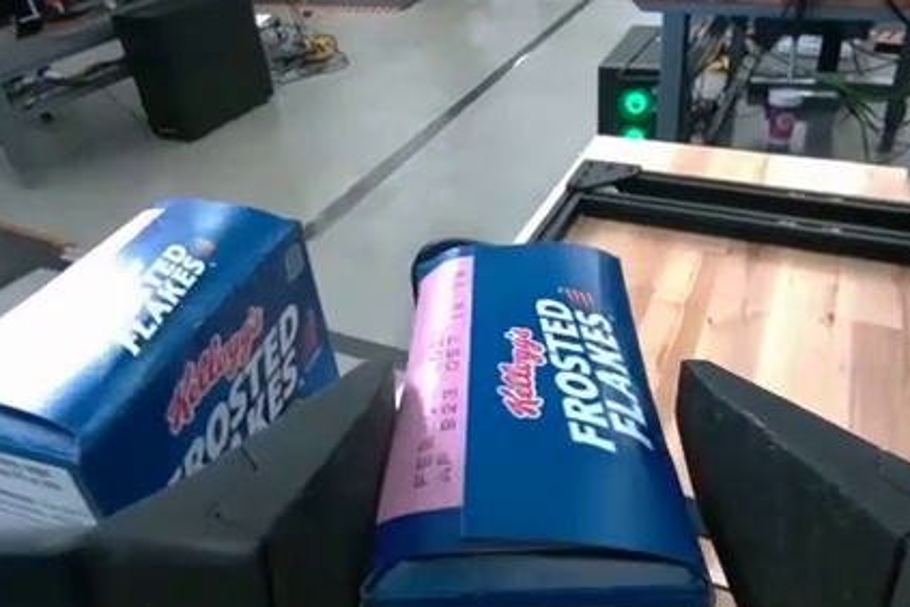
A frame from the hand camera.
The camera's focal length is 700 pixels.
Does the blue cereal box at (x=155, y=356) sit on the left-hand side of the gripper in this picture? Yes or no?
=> yes
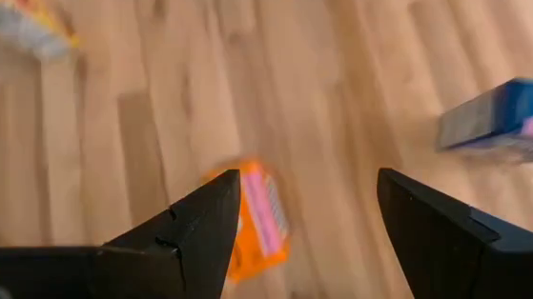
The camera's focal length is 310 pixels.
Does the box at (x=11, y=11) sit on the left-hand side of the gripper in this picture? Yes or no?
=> yes
